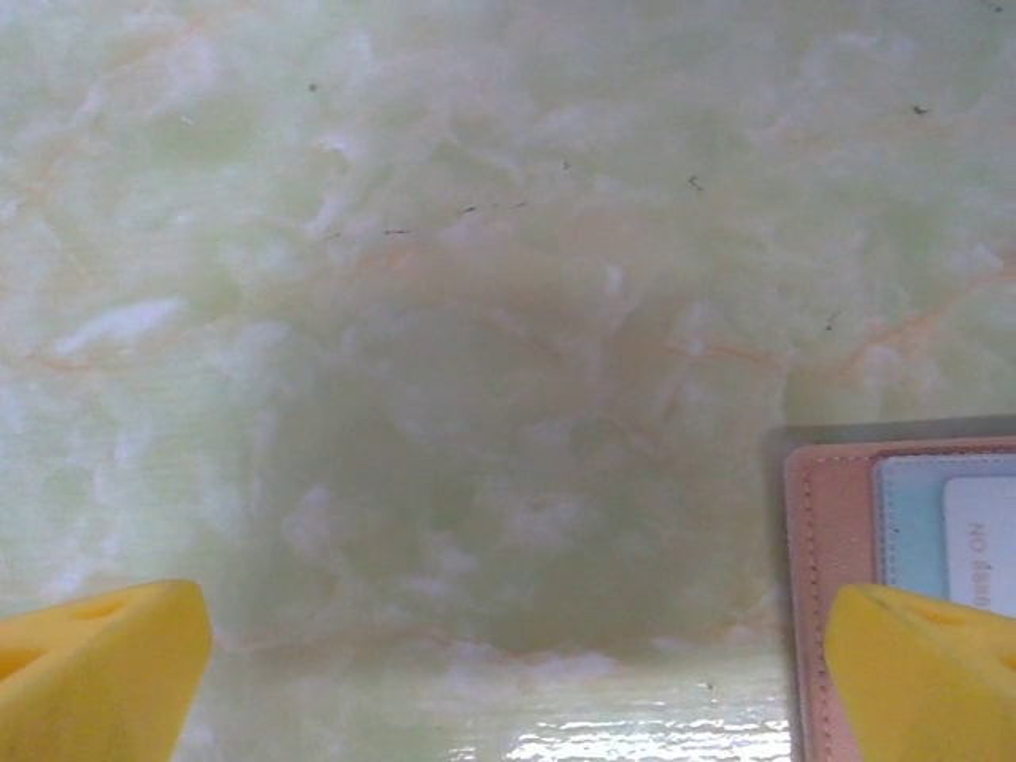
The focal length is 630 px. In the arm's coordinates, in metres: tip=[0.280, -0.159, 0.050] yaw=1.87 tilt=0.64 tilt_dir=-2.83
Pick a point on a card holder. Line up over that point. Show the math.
Card holder: at (834, 483)
Where the gripper would land: (517, 543)
Gap right in the image ≈ 0.067 m
Gap up in the image ≈ 0.014 m
Image right, in the arm's axes = (cos(yaw), sin(yaw)) = (cos(1.87), sin(1.87)) = (-0.295, 0.956)
Image up, in the arm's axes = (-sin(yaw), cos(yaw)) = (-0.956, -0.295)
Move = gap right * image right + gap up * image up = 0.067 * (-0.295, 0.956) + 0.014 * (-0.956, -0.295) = (-0.033, 0.060) m
New position = tip + move = (0.280, -0.159) + (-0.033, 0.060) = (0.247, -0.099) m
Length of the move = sqrt((-0.033)^2 + 0.060^2) = 0.068 m
Lined up already (within 0.02 m)? 0.068 >= 0.02, so no
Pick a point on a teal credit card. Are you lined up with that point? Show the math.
Teal credit card: at (926, 551)
Where the gripper would land: (517, 543)
Gap right in the image ≈ 0.085 m
Gap up in the image ≈ 0.000 m
Image right, in the arm's axes = (cos(yaw), sin(yaw)) = (cos(1.87), sin(1.87)) = (-0.295, 0.956)
Image up, in the arm's axes = (-sin(yaw), cos(yaw)) = (-0.956, -0.295)
Move = gap right * image right + gap up * image up = 0.085 * (-0.295, 0.956) + 0.000 * (-0.956, -0.295) = (-0.025, 0.081) m
New position = tip + move = (0.280, -0.159) + (-0.025, 0.081) = (0.255, -0.078) m
Length of the move = sqrt((-0.025)^2 + 0.081^2) = 0.085 m
Lined up (within 0.02 m)? 0.085 >= 0.02, so no
